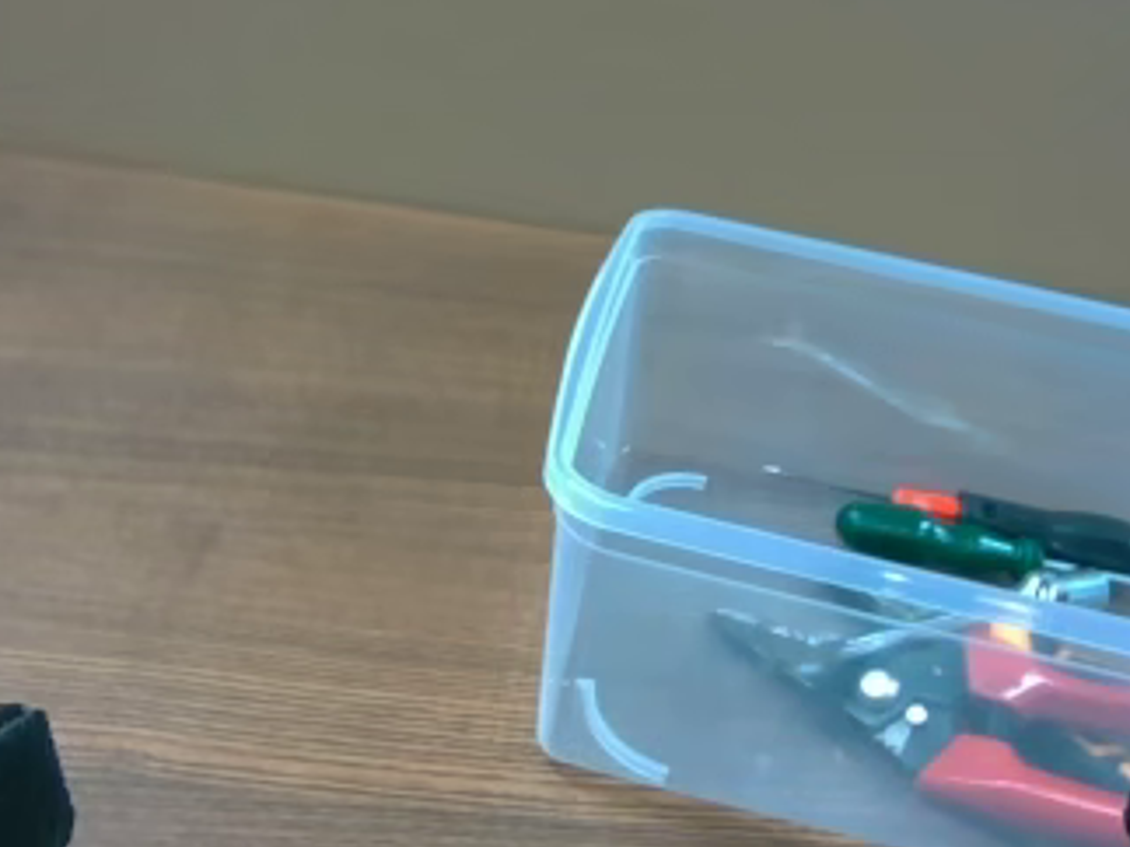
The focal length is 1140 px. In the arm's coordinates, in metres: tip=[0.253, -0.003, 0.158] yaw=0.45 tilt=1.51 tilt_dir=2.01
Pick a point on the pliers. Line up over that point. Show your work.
Pliers: pixel (1012, 736)
Going straight down, the gripper lands: below the image
Offset right in the image ≈ 0.130 m
Offset up in the image ≈ 0.140 m
Image right, in the arm's axes = (cos(yaw), sin(yaw)) = (cos(0.45), sin(0.45)) = (0.900, 0.435)
Image up, in the arm's axes = (-sin(yaw), cos(yaw)) = (-0.435, 0.900)
Move = offset right · image right + offset up · image up = 0.130 · (0.900, 0.435) + 0.140 · (-0.435, 0.900) = (0.056, 0.183) m
Goal = tip + move = (0.253, -0.003) + (0.056, 0.183) = (0.309, 0.180) m
Length of the move = √(0.056² + 0.183²) = 0.191 m
Already lined up (within 0.02 m)? 0.191 ≥ 0.02, so no
